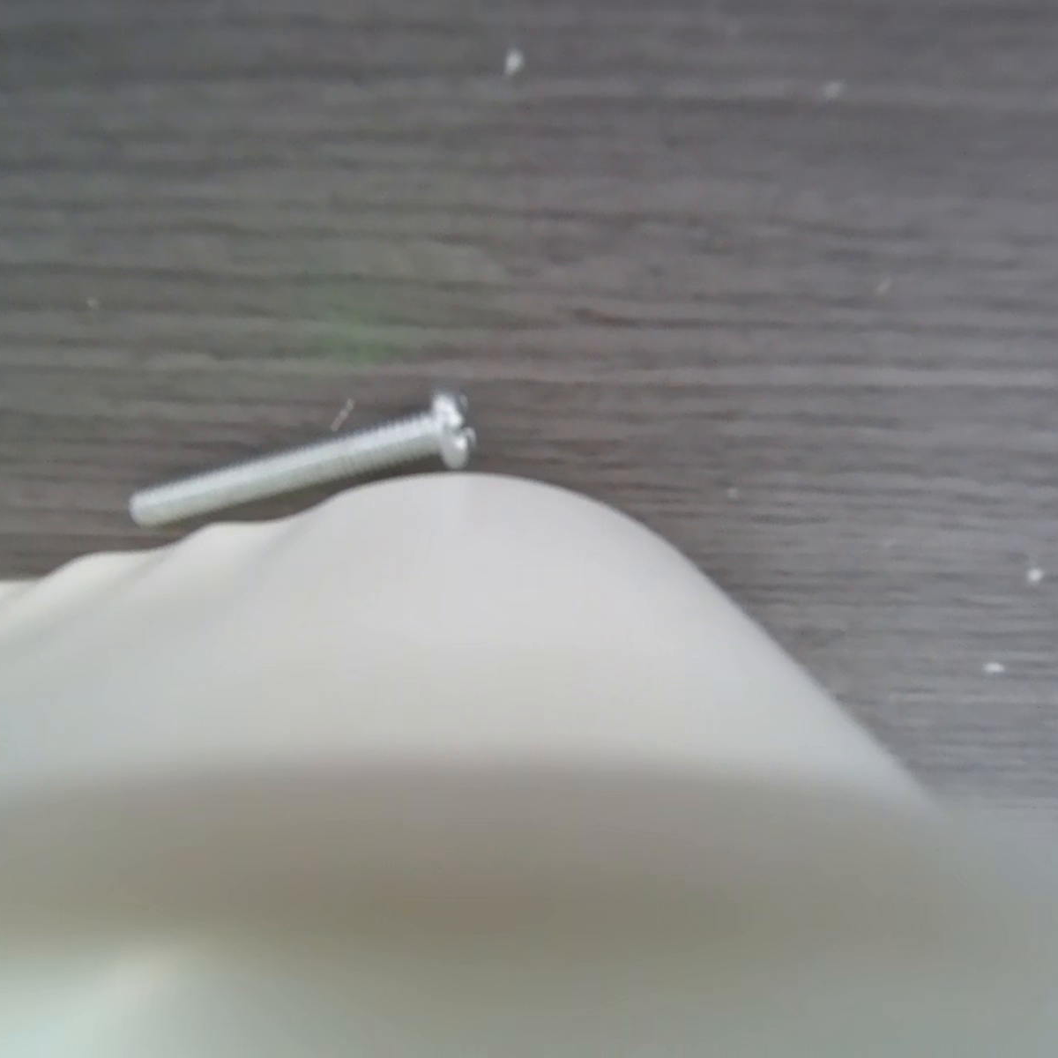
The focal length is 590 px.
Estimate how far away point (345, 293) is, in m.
0.069
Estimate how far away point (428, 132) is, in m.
0.064
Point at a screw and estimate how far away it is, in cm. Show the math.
Position in the image: (424, 435)
Edge pixels: (168, 482), (466, 425)
Apparent span = sqrt((466 - 168)**2 + (482 - 425)**2) = 303 px
Physical span ~ 4.0 cm
Distance from the camera = focal length * physical span / apparent span = 590 * 4.0 / 303 = 7.8 cm
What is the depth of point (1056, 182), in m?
0.065
